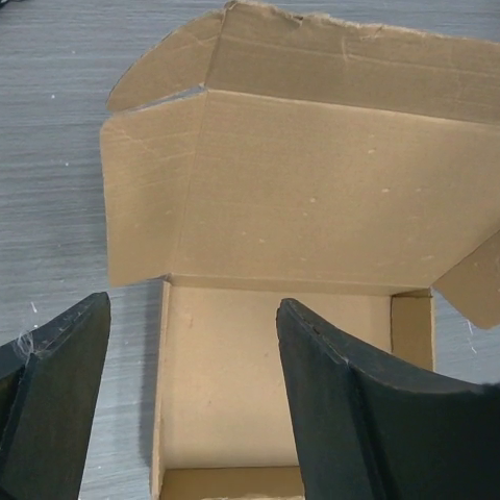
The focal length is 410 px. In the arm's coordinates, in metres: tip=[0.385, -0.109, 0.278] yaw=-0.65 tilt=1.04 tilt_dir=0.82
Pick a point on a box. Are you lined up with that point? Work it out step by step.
Box: at (325, 161)
Going straight down, the gripper lands at: (143, 307)
Gap right in the picture ≈ 0.096 m
Gap up in the picture ≈ 0.088 m
Picture right, in the arm's axes = (cos(yaw), sin(yaw)) = (cos(-0.65), sin(-0.65)) = (0.796, -0.605)
Picture up, in the arm's axes = (-sin(yaw), cos(yaw)) = (0.605, 0.796)
Move = gap right * picture right + gap up * picture up = 0.096 * (0.796, -0.605) + 0.088 * (0.605, 0.796) = (0.130, 0.012) m
New position = tip + move = (0.385, -0.109) + (0.130, 0.012) = (0.515, -0.097) m
Length of the move = sqrt(0.130^2 + 0.012^2) = 0.131 m
Lined up (within 0.02 m)? 0.131 >= 0.02, so no
